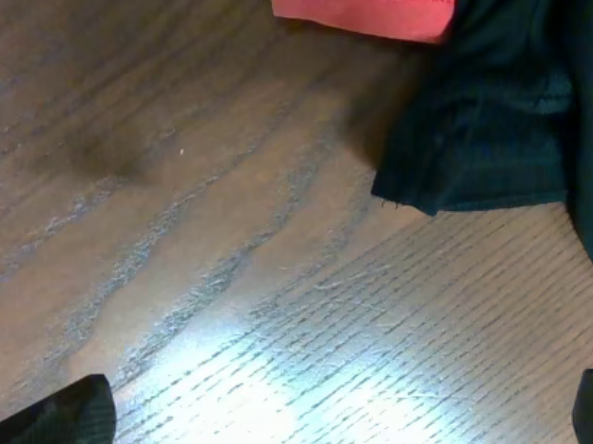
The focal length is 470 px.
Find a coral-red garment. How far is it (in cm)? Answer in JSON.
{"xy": [391, 9], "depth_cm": 14.0}
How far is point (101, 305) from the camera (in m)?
0.16
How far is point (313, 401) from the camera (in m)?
0.18
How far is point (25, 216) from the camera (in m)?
0.15
